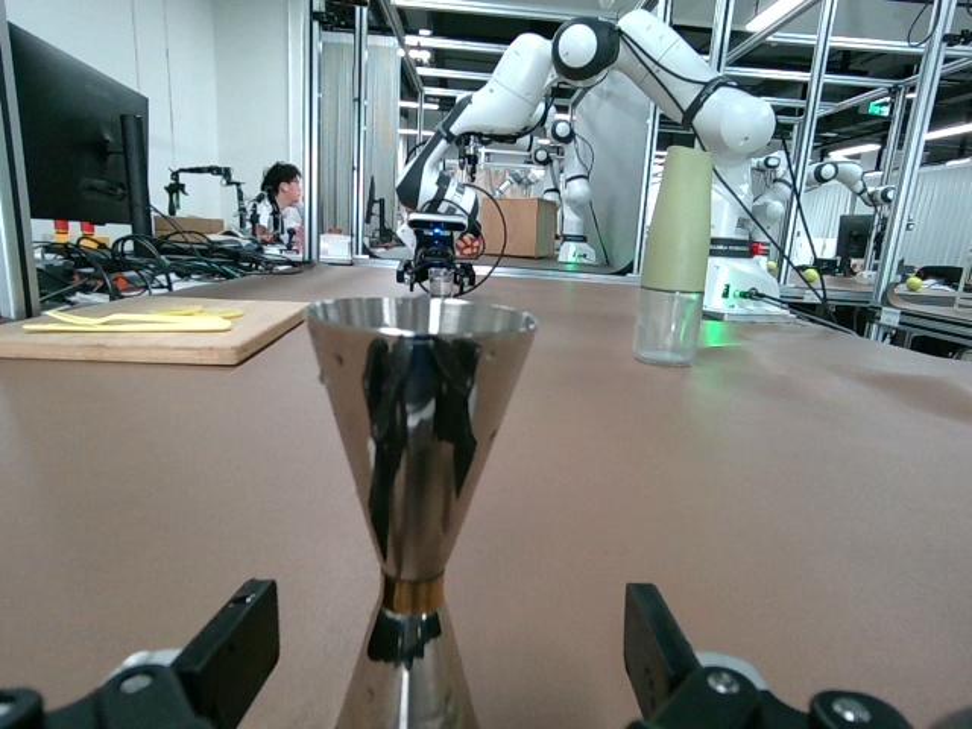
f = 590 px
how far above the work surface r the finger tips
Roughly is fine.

Approximately 3 centimeters.

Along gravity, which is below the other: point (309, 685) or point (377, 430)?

Point (309, 685).

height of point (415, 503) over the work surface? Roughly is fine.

Approximately 8 centimeters.

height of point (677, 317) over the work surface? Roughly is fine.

Approximately 6 centimeters.

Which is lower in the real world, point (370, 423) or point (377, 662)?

Point (377, 662).

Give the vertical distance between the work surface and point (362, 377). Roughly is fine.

Approximately 11 centimeters.

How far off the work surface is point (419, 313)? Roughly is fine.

Approximately 11 centimeters.

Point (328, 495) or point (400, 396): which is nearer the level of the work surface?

Point (328, 495).

